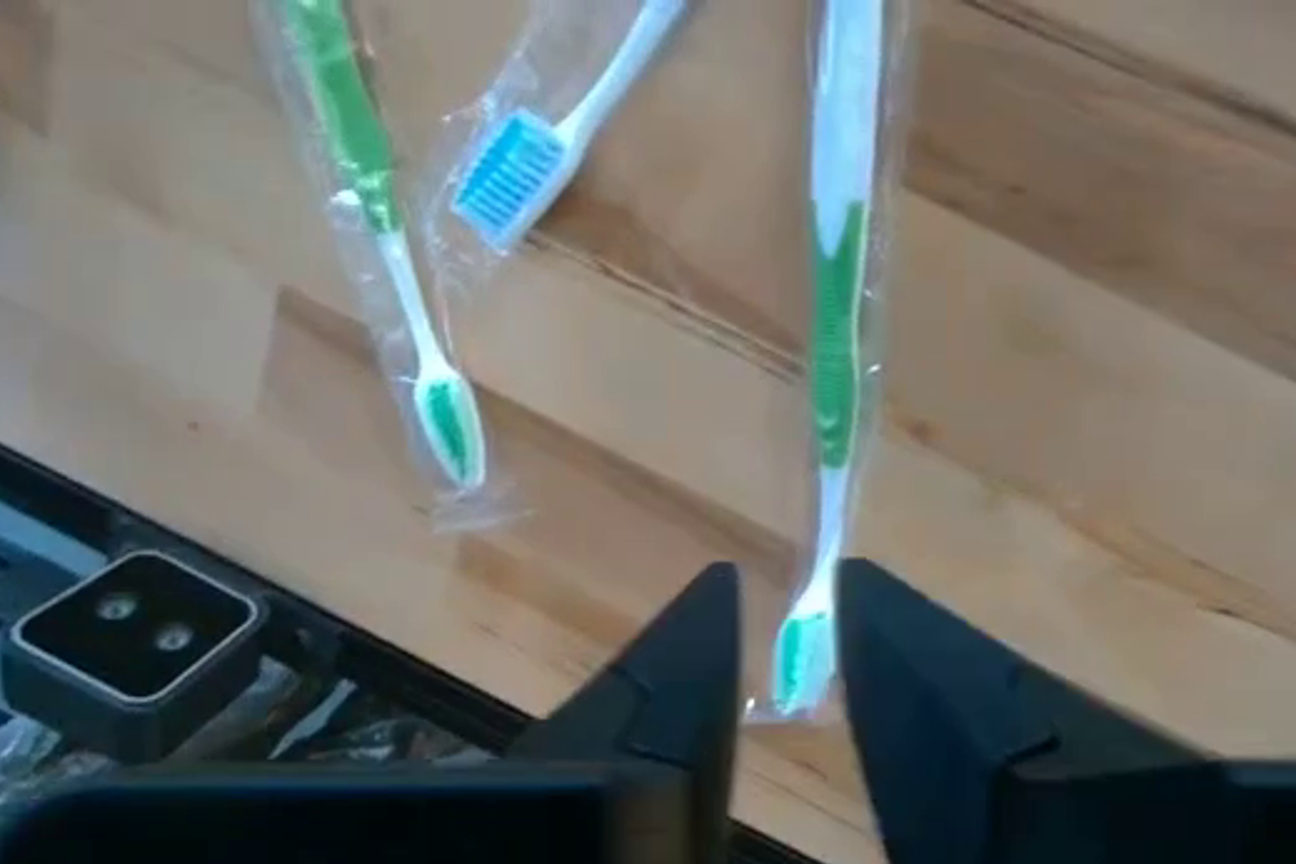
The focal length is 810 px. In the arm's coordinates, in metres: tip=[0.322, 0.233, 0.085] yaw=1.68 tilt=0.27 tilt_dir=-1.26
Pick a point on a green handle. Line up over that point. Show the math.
Green handle: pixel (837, 270)
Going straight down, the gripper lands at: (871, 379)
Offset right in the picture ≈ -0.009 m
Offset up in the picture ≈ 0.025 m
Picture right, in the arm's axes = (cos(yaw), sin(yaw)) = (cos(1.68), sin(1.68)) = (-0.109, 0.994)
Picture up, in the arm's axes = (-sin(yaw), cos(yaw)) = (-0.994, -0.109)
Move = offset right × picture right + offset up × picture up = -0.009 × (-0.109, 0.994) + 0.025 × (-0.994, -0.109) = (-0.024, -0.012) m
Target = tip + move = (0.322, 0.233) + (-0.024, -0.012) = (0.298, 0.221) m
Length of the move = √((-0.024)² + (-0.012)²) = 0.027 m
Lined up before the move (within 0.02 m)? 0.027 ≥ 0.02, so no
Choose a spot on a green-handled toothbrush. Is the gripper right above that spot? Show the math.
Green-handled toothbrush: pixel (847, 98)
Going straight down, the gripper lands at: (871, 379)
Offset right in the picture ≈ -0.009 m
Offset up in the picture ≈ 0.060 m
Picture right, in the arm's axes = (cos(yaw), sin(yaw)) = (cos(1.68), sin(1.68)) = (-0.109, 0.994)
Picture up, in the arm's axes = (-sin(yaw), cos(yaw)) = (-0.994, -0.109)
Move = offset right × picture right + offset up × picture up = -0.009 × (-0.109, 0.994) + 0.060 × (-0.994, -0.109) = (-0.059, -0.015) m
Target = tip + move = (0.322, 0.233) + (-0.059, -0.015) = (0.263, 0.218) m
Length of the move = √((-0.059)² + (-0.015)²) = 0.061 m
Lined up (within 0.02 m)? 0.061 ≥ 0.02, so no
